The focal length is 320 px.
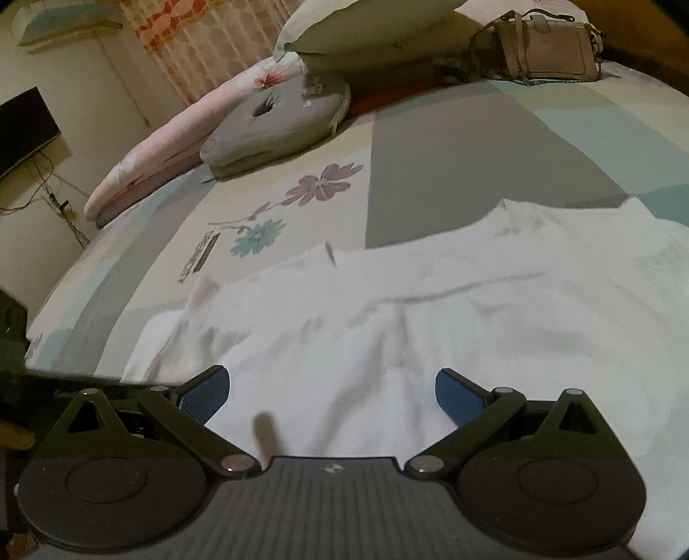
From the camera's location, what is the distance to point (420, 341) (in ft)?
0.52

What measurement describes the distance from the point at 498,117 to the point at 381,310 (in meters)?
0.36

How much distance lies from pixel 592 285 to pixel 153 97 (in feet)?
10.00

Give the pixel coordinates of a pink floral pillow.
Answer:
[172,142]

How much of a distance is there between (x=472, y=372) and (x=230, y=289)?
203 millimetres

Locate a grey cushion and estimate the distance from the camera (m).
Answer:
[280, 119], 0.514 m

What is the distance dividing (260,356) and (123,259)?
1.785 ft

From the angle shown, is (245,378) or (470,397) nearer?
(470,397)

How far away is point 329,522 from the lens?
0.04m

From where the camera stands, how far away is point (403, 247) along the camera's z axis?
0.762 feet

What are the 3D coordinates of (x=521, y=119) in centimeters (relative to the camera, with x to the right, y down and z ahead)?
(24.9, -22.9, 32.4)

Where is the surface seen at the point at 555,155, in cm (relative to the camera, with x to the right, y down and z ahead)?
(22.7, -14.1, 24.7)

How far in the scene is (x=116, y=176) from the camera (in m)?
0.93

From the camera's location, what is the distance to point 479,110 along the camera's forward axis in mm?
385

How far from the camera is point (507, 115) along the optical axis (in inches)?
13.57

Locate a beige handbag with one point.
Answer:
(543, 45)

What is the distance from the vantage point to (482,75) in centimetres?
50.8

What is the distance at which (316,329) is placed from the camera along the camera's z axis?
0.636 ft

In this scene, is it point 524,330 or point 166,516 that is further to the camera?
point 524,330

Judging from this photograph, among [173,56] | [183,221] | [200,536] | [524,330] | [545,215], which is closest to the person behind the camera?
[200,536]

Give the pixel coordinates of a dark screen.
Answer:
[24, 129]
